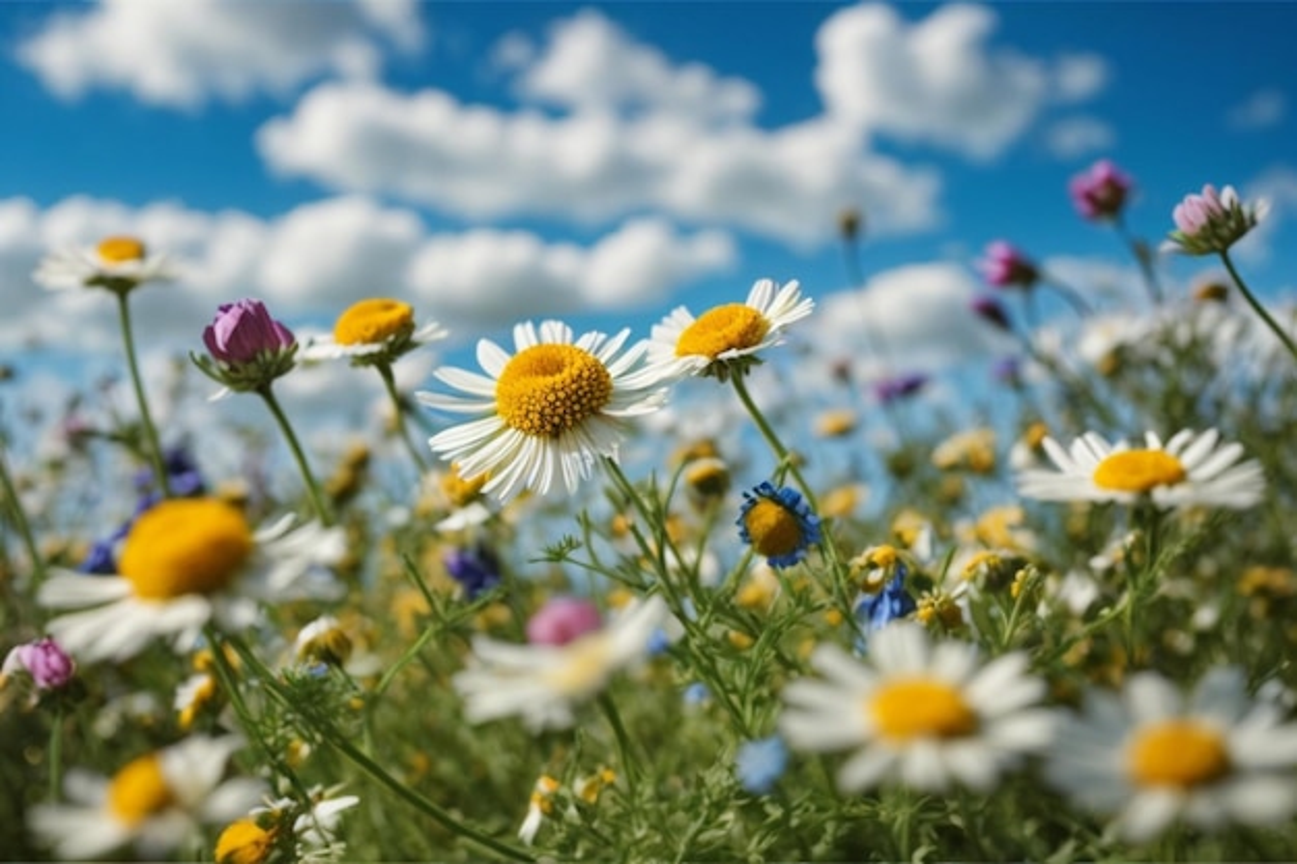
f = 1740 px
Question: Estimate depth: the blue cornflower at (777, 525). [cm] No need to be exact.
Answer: Around 32cm

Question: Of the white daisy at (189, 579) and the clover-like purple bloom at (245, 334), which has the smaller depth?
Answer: The white daisy

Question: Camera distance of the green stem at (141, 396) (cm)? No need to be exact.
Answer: Around 39cm

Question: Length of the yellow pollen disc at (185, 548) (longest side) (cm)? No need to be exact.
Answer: Around 2cm

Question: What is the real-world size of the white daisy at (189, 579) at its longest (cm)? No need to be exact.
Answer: Around 4cm

